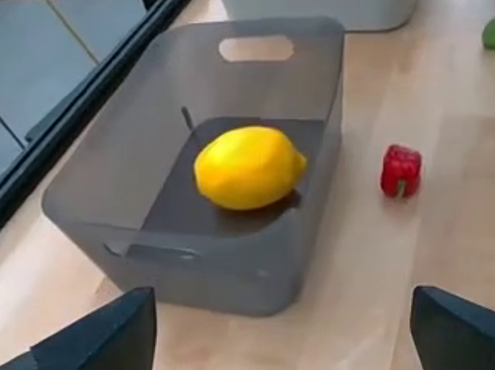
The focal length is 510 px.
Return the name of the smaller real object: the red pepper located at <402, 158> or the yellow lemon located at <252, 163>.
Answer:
the red pepper
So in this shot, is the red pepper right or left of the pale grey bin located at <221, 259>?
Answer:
right
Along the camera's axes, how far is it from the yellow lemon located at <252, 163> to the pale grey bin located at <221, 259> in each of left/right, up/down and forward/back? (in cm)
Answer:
left 1.6cm, down 5.4cm, back 5.9cm
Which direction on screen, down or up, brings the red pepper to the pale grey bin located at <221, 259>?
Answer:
down
